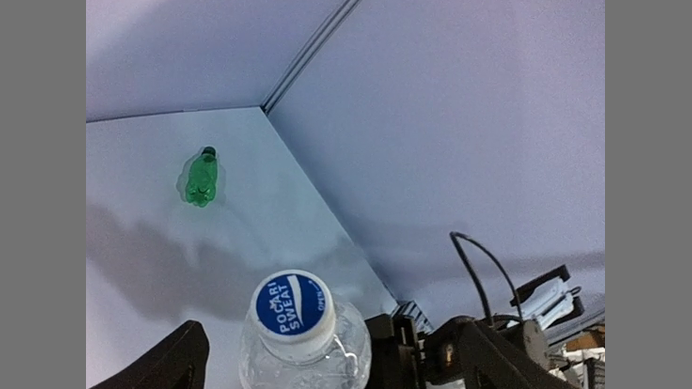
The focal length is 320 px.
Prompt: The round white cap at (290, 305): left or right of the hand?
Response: left

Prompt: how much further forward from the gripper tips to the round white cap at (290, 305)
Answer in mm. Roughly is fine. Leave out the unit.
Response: 16

